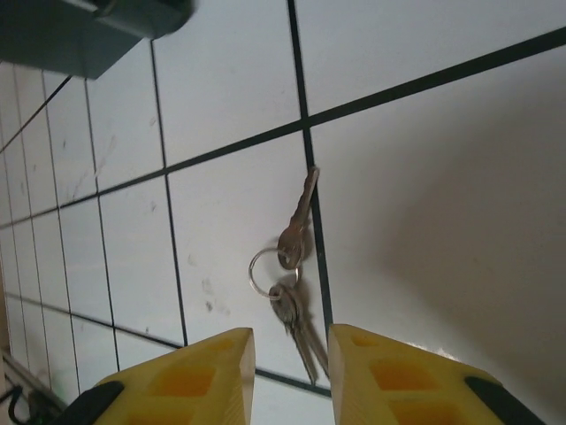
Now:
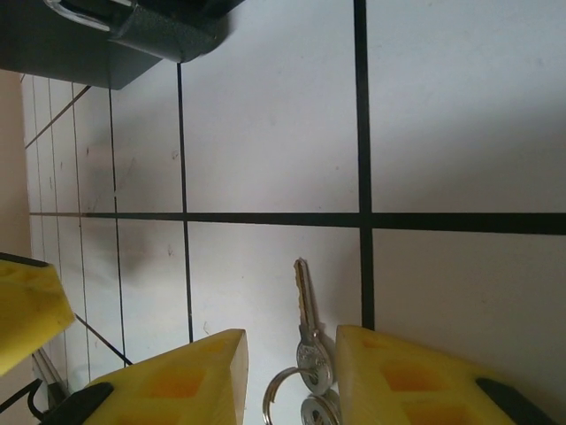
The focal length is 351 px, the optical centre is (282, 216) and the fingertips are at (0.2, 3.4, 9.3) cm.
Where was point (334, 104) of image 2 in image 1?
[276, 46]
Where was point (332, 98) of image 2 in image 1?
[274, 42]
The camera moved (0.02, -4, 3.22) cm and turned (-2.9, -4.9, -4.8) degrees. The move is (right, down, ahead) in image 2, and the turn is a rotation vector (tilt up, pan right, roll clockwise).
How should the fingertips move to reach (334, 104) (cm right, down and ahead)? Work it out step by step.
Match in image 1: (276, 46)
Lens distortion: small
With the camera's turn undone = (276, 46) rotated by (2.9, 4.9, 4.8) degrees = (322, 24)
Parallax in y = 24 - 104 = -80 px
Pixels from centre = 24 - 216 = -192 px
Depth = (focal length * move down - pixels from centre * move ahead) / parallax = (351 * (-4) - (-192) * 3.22) / (-80) = (-1404 - (-618.24)) / (-80) = -785.76 / (-80) = 9.8 cm
Right of the camera = (x - centre x) * depth / focal length = (334 - 282) * 9.8 / 351 = 1.5 cm
Down from the camera = (y - centre y) * depth / focal length = (104 - 216) * 9.8 / 351 = -3.1 cm
Offset = (right, down, depth) - fingertips = (1.5, -3.1, 9.8) - (0.2, 3.4, 9.3) = (1.3, -6.5, 0.5) cm
Would closing now pinch that exact spot? no
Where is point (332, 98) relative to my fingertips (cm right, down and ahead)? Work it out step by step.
Match in image 1: (274, 42)
Lens distortion: small
With the camera's turn undone = (274, 42) rotated by (2.9, 4.9, 4.8) degrees = (320, 20)
Parallax in y = 20 - 98 = -78 px
Pixels from centre = 20 - 216 = -196 px
Depth = (focal length * move down - pixels from centre * move ahead) / parallax = (351 * (-4) - (-196) * 3.22) / (-78) = (-1404 - (-631.12)) / (-78) = -772.88 / (-78) = 9.9 cm
Right of the camera = (x - centre x) * depth / focal length = (332 - 282) * 9.9 / 351 = 1.4 cm
Down from the camera = (y - centre y) * depth / focal length = (98 - 216) * 9.9 / 351 = -3.3 cm
Offset = (right, down, depth) - fingertips = (1.4, -3.3, 9.9) - (0.2, 3.4, 9.3) = (1.2, -6.7, 0.6) cm
Would closing now pinch that exact spot? no
